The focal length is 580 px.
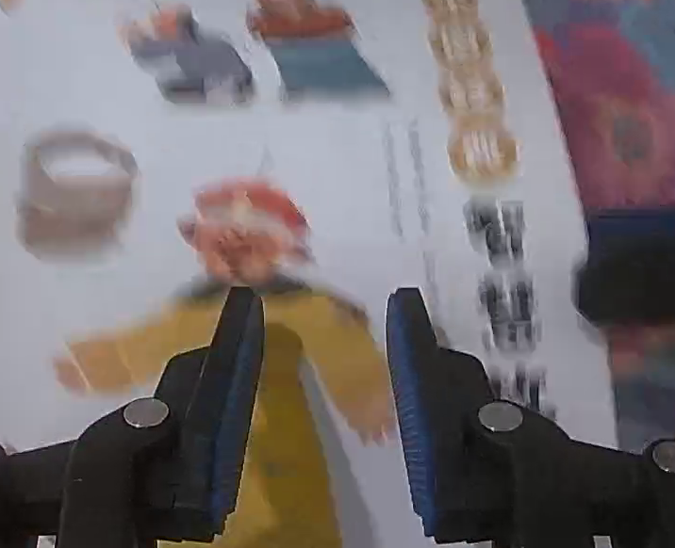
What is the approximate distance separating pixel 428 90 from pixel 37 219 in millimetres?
131

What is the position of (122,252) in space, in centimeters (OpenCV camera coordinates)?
(-5.7, -0.4, 14.6)

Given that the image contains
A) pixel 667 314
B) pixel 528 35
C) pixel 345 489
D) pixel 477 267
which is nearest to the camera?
pixel 667 314

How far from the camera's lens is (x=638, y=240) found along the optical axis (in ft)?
0.384

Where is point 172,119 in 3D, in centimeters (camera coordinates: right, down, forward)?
(-5.0, -4.5, 16.4)

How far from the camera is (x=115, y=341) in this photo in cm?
13.8

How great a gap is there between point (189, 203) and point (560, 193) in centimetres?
11.8

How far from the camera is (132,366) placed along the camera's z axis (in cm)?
13.7

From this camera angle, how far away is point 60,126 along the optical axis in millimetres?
154

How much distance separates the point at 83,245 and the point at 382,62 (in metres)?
0.115

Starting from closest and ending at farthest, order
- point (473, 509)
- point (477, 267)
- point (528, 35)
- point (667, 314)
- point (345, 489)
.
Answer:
1. point (473, 509)
2. point (667, 314)
3. point (345, 489)
4. point (477, 267)
5. point (528, 35)

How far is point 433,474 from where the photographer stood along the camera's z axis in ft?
0.250

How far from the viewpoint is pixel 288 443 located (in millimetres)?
138

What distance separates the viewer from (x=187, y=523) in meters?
0.071

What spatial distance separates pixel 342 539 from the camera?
133mm

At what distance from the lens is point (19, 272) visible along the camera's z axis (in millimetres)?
137

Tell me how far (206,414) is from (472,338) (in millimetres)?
92

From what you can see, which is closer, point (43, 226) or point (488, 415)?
point (488, 415)

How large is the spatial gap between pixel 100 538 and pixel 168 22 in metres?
0.167

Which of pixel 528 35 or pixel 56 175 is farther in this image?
pixel 528 35

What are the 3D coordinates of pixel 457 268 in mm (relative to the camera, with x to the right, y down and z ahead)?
(34, -1, 165)

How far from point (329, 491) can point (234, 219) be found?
7.7cm

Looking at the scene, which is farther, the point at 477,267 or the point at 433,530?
the point at 477,267
